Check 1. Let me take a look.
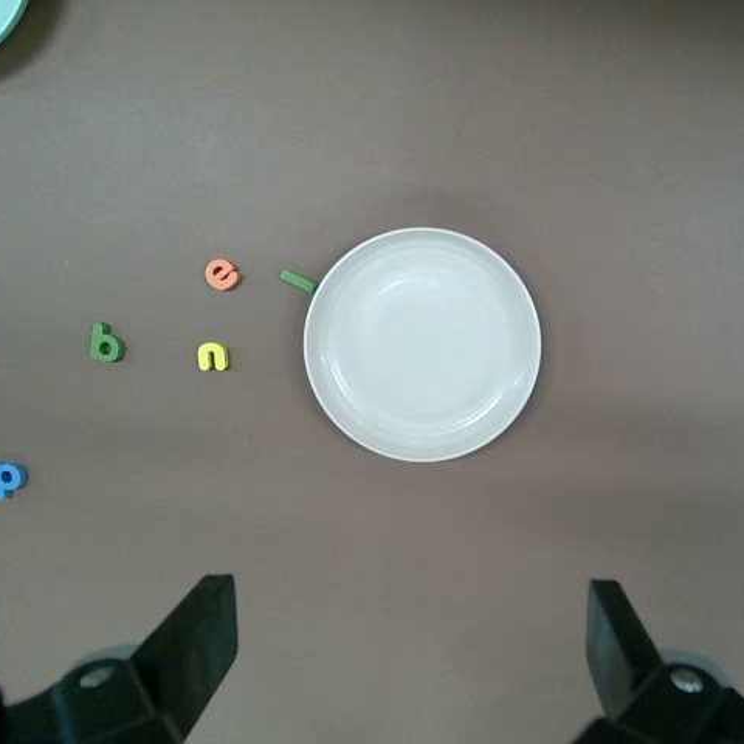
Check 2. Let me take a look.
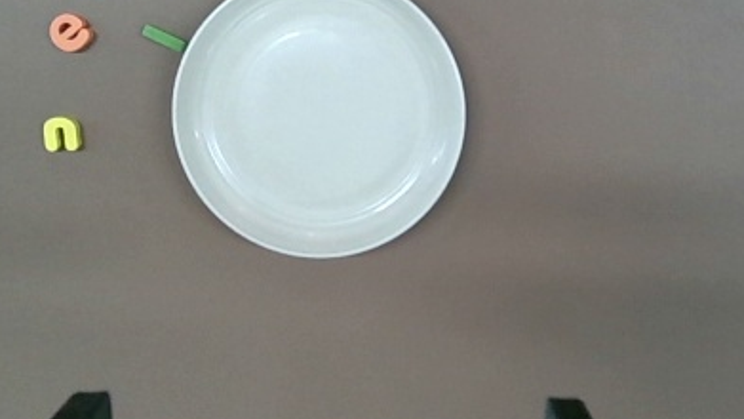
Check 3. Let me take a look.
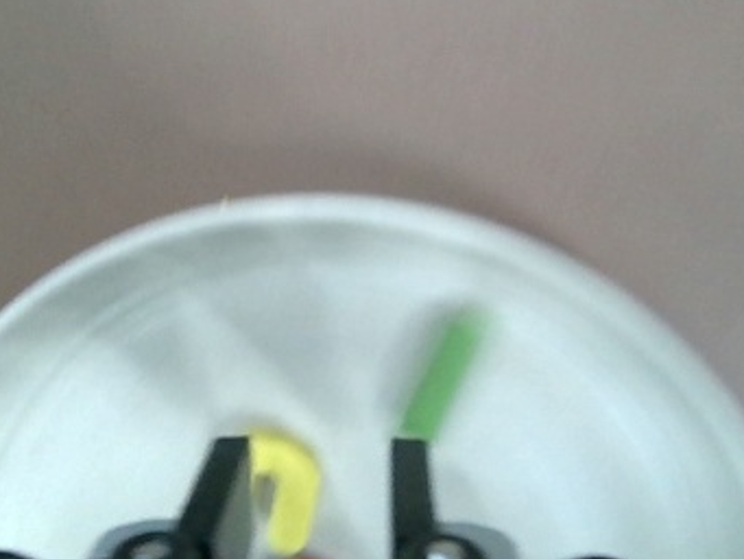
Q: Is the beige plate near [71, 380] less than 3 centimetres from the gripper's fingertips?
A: no
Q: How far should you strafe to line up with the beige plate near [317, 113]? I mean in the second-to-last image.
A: left: 3.3 centimetres
